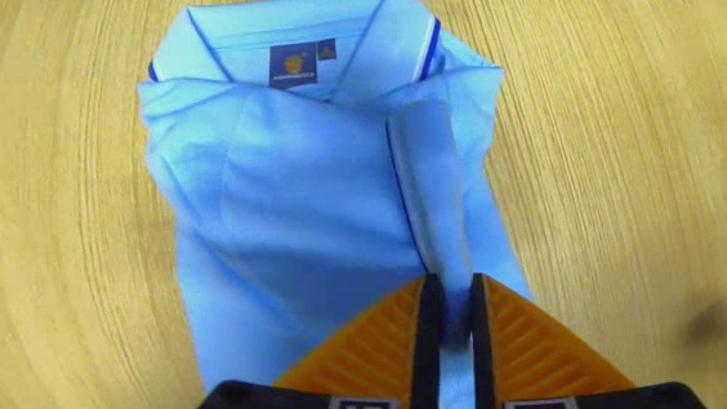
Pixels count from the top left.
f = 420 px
Query: how far away is the table at (639, 169) from the camera in this shot
Round it.
Result: about 8 inches
Query: How far does the shirt at (317, 195) lie from the point of view of this shot? Round it.
Result: about 8 inches
Query: Okay, the spot at pixel (447, 236) versus the spot at pixel (509, 374): which one's closer to the camera?
Result: the spot at pixel (509, 374)
Query: Distance of the table at (639, 169) relative to the shirt at (317, 195)? Round it.
Result: about 7 inches
